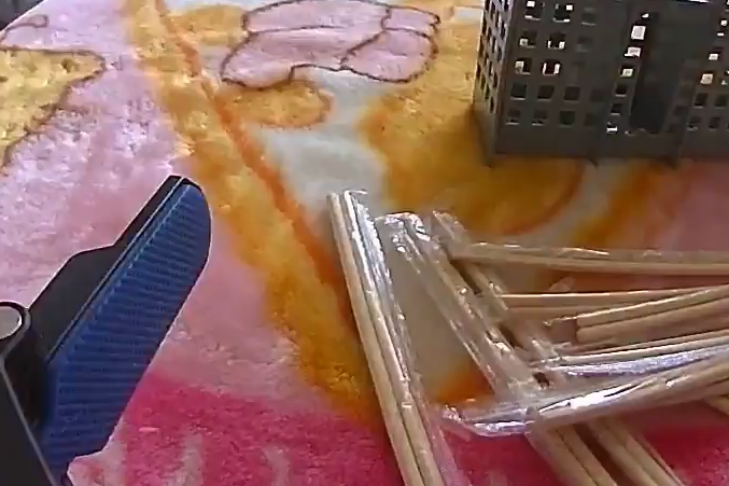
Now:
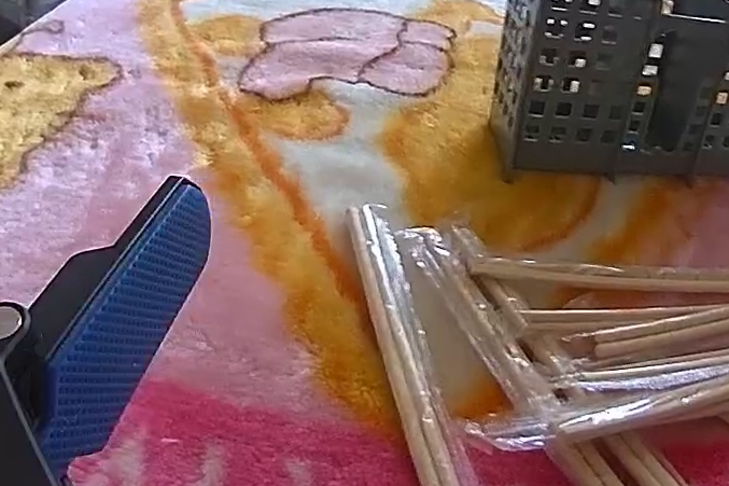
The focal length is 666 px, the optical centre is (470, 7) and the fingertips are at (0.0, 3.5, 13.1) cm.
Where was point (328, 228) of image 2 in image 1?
[309, 216]
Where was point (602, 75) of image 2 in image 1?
[583, 58]
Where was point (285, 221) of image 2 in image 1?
[266, 209]
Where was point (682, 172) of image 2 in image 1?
[666, 155]
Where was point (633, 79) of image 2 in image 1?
[615, 61]
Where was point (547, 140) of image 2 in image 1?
[529, 124]
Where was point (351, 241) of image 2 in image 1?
[332, 228]
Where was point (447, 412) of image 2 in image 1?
[426, 397]
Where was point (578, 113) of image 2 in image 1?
[560, 96]
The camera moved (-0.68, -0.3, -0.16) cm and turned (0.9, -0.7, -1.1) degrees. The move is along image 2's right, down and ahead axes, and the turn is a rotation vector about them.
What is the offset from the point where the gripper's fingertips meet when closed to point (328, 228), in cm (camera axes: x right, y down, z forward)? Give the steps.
In image 1: (309, 216)
Lens distortion: too large to triangulate
Depth by eye ≈ 27.4 cm
Right of the camera ≈ -6.2 cm
Down from the camera ≈ 9.7 cm
From the fingertips = (right, down, depth) − fingertips = (-6.2, 9.7, 27.4) − (0.0, 3.5, 13.1) = (-6.2, 6.2, 14.3) cm
Between the fingers? no
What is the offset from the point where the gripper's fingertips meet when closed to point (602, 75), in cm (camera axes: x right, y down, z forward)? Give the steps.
In image 1: (583, 58)
Lens distortion: too large to triangulate
Depth by eye ≈ 32.7 cm
Right of the camera = (x − centre x) × depth / focal length = (602 − 470) × 32.7 / 666 = 6.5 cm
Down from the camera = (y − centre y) × depth / focal length = (75 − 7) × 32.7 / 666 = 3.3 cm
From the fingertips = (right, down, depth) − fingertips = (6.5, 3.3, 32.7) − (0.0, 3.5, 13.1) = (6.5, -0.2, 19.6) cm
Between the fingers? no
